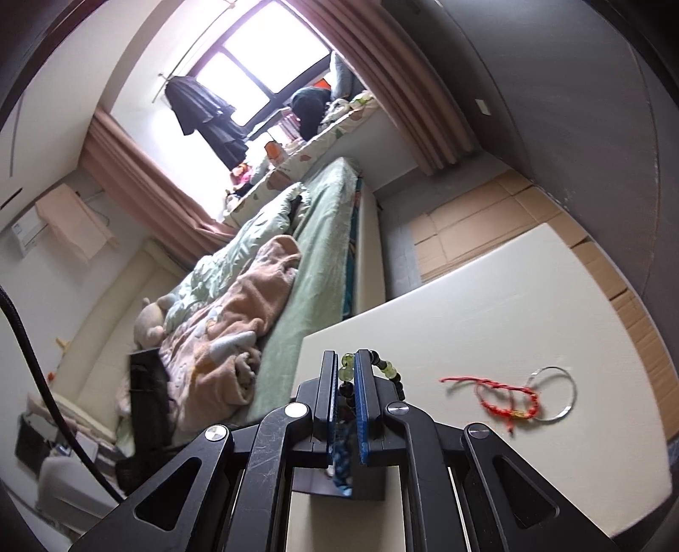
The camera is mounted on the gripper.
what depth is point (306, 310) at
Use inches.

21.4 in

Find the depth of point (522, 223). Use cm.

82.8 cm

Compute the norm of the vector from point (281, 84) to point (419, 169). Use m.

1.703 m

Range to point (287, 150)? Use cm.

170.5 cm

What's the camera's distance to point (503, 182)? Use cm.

104.4 cm

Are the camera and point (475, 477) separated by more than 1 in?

yep

